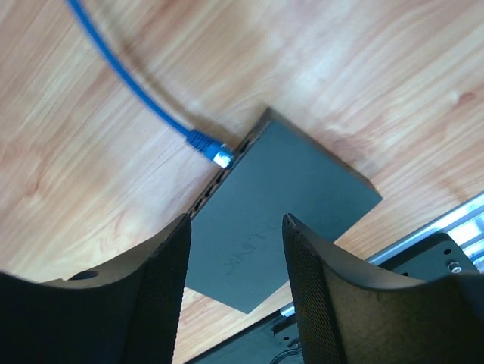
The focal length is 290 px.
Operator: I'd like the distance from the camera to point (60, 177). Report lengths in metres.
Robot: 0.220 m
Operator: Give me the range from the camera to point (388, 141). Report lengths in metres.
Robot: 0.207 m
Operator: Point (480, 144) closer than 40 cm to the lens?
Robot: yep
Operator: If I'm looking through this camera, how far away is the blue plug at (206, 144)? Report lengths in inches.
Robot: 7.5 in
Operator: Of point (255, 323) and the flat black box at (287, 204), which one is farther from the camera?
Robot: point (255, 323)
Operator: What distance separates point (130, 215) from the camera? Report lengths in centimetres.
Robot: 23.9 cm
